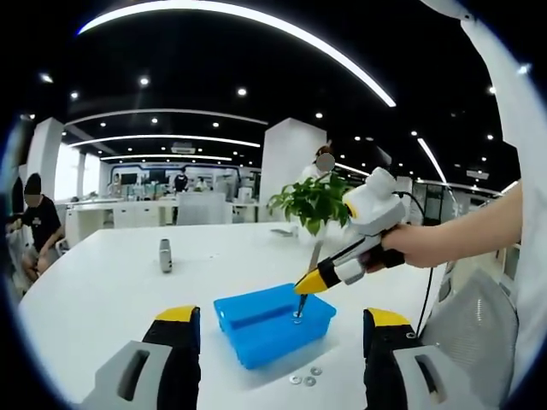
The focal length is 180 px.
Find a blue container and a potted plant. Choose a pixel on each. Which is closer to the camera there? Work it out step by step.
Blue container: at (261, 329), depth ≈ 27.0 cm
Potted plant: at (312, 201), depth ≈ 71.3 cm
Comparison: 27.0 < 71.3
Answer: blue container
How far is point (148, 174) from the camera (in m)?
4.134
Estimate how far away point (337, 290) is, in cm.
42.5
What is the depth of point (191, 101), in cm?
248.4
